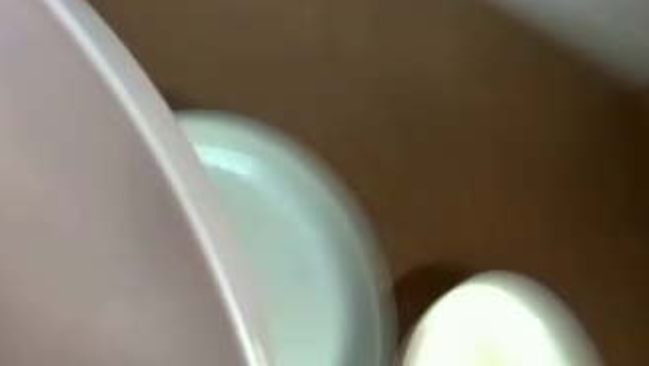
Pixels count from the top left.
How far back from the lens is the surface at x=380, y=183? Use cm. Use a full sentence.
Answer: The camera is separated from the surface at x=380, y=183 by 48.2 centimeters.
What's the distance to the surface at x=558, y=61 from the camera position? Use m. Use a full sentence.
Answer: The range from the camera to the surface at x=558, y=61 is 0.705 meters.
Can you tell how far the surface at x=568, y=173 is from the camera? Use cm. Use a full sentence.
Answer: In camera coordinates, the surface at x=568, y=173 has a depth of 67.5 centimeters.
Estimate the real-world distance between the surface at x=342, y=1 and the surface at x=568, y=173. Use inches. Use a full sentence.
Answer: The 3D distance between the surface at x=342, y=1 and the surface at x=568, y=173 comes to 11.9 inches.
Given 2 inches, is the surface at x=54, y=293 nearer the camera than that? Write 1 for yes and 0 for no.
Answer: 0
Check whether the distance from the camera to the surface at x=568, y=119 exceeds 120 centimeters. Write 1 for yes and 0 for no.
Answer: 0
